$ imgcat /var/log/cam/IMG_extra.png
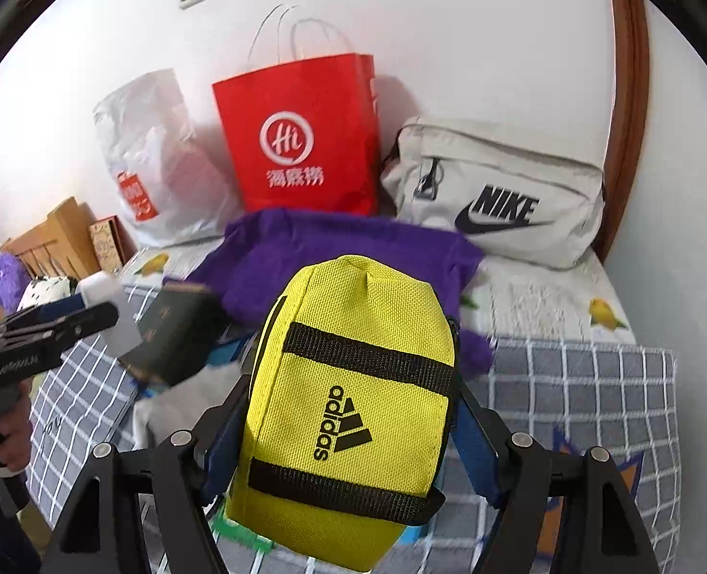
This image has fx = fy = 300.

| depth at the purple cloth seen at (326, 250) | 42.2 cm. |
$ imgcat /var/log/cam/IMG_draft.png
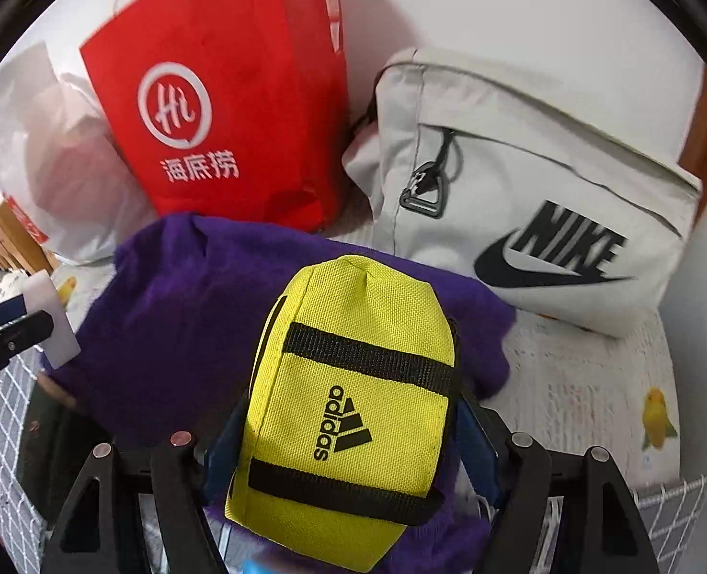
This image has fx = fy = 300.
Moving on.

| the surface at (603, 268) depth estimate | 16.0 cm. |
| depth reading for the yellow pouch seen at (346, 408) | 8.8 cm. |
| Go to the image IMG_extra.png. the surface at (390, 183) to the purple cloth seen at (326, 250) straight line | 14.3 cm. |
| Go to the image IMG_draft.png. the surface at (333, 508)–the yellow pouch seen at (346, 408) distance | 3.4 cm. |
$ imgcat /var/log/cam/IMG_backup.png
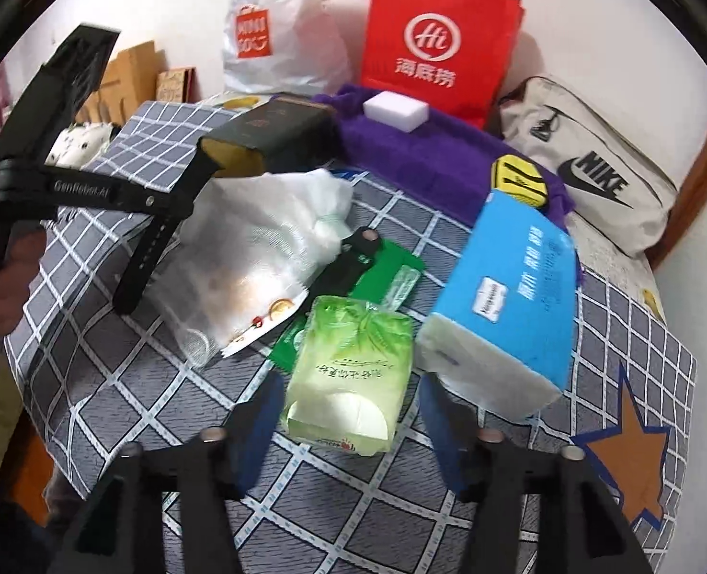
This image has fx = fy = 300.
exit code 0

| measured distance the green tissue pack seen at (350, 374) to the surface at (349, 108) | 38.5 cm. |
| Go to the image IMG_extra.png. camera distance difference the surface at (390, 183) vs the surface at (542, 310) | 11.9 cm. |
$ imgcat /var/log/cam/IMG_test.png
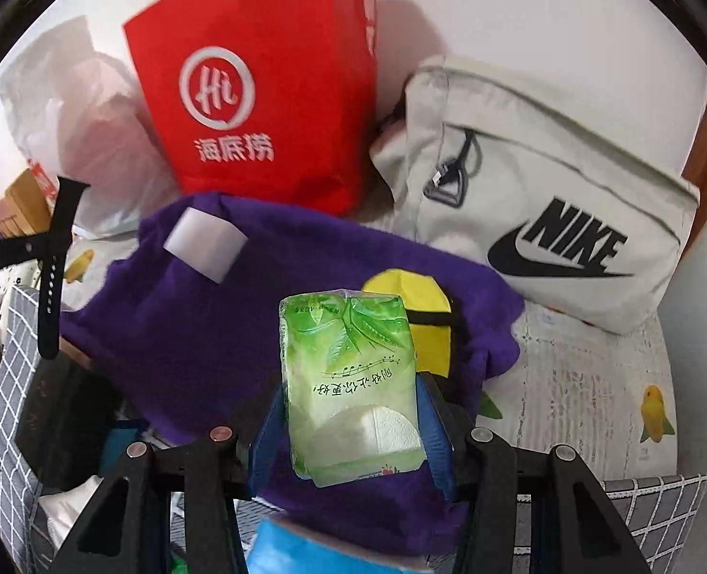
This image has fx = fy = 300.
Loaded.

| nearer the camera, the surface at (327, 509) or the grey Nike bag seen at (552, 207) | The surface at (327, 509). |
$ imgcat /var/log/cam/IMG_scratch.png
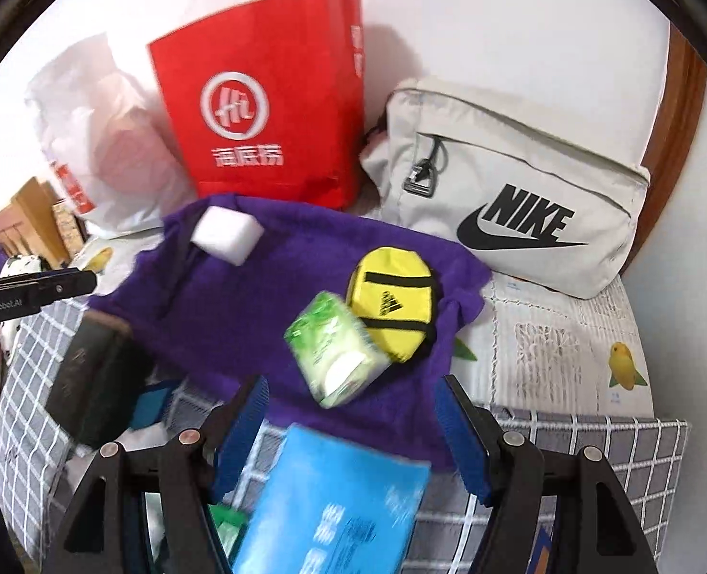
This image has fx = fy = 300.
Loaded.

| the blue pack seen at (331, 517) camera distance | 11.8 cm. |
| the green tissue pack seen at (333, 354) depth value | 20.3 cm. |
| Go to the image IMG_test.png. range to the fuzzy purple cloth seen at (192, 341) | 21.5 cm. |
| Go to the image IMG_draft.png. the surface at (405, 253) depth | 22.1 cm. |
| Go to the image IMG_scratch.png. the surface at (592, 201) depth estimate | 22.0 cm. |
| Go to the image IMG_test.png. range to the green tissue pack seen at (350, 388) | 9.9 cm. |
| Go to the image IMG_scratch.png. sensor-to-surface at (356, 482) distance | 13.1 cm. |
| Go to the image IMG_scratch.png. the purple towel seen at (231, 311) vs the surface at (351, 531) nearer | The surface at (351, 531). |
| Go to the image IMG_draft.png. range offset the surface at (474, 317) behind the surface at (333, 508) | 11.3 cm. |
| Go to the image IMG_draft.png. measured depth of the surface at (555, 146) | 14.6 cm. |
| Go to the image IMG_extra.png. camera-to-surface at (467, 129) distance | 34.5 cm. |
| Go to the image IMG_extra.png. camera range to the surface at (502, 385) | 24.5 cm. |
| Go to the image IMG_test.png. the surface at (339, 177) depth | 25.1 cm. |
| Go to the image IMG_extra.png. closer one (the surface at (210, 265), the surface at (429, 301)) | The surface at (429, 301). |
